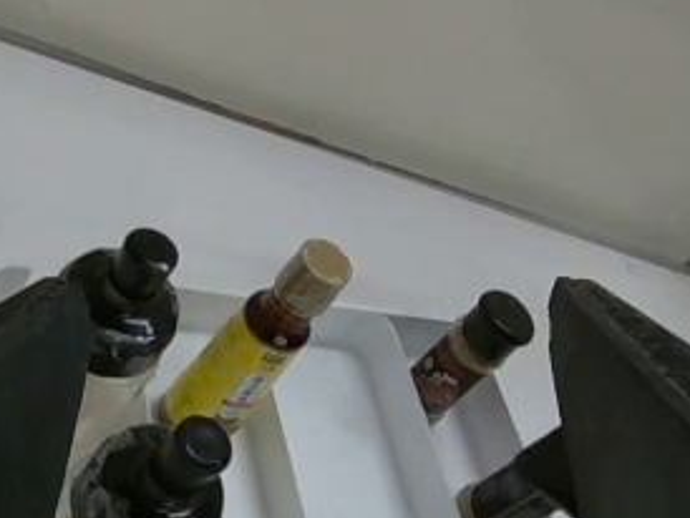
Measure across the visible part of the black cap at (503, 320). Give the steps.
Physical size ~ 4.2 cm
Edges: (470, 347), (523, 304)
Size in pixels = sqrt((523 - 470)**2 + (347 - 304)**2) = 68 px
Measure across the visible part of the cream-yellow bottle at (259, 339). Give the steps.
Physical size ~ 3.5 cm
Edges: (233, 317), (286, 363)
Size in pixels = sqrt((286 - 233)**2 + (363 - 317)**2) = 70 px
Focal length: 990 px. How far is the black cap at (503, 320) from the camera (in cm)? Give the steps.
Depth = focal length * physical size / size in pixels = 990 * 4.2 / 68 = 61.1 cm
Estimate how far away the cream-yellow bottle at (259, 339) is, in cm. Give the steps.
Depth = focal length * physical size / size in pixels = 990 * 3.5 / 70 = 49.5 cm
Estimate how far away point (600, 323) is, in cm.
12.4
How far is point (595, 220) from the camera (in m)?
1.00
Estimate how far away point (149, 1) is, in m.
0.71
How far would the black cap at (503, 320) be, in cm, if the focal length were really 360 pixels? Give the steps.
Depth = focal length * physical size / size in pixels = 360 * 4.2 / 68 = 22.2 cm
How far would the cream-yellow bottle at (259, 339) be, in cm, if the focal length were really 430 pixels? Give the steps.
Depth = focal length * physical size / size in pixels = 430 * 3.5 / 70 = 21.5 cm
